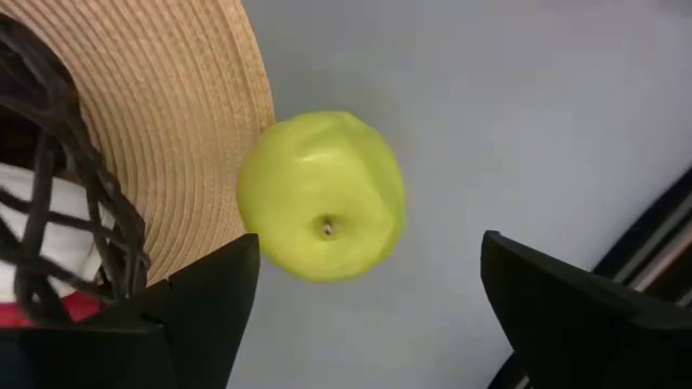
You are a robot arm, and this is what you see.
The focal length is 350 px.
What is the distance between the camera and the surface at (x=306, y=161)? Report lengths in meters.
0.131 m
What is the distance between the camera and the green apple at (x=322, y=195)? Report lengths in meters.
0.134 m
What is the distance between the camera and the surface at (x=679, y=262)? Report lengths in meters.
0.215 m
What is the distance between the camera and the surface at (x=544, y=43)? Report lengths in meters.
0.162 m
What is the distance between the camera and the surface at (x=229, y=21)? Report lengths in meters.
0.155 m
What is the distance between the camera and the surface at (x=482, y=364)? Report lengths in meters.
0.270 m
